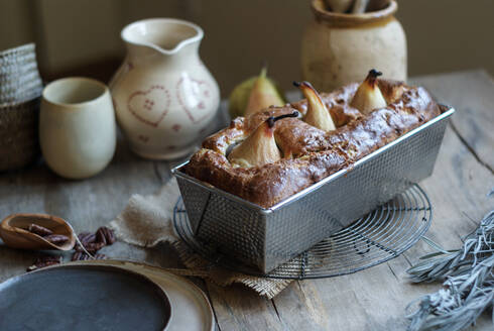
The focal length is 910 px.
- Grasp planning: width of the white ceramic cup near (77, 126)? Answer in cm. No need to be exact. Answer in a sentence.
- That'd be about 8cm.
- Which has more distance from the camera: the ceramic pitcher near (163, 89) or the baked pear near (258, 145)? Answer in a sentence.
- The ceramic pitcher is farther.
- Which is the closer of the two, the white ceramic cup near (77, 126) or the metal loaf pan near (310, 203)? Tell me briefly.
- The metal loaf pan, I think.
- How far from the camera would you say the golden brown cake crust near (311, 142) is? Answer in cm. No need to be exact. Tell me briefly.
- 82cm or so.
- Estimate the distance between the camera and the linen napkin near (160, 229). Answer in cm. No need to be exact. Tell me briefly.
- Estimated at 88cm.
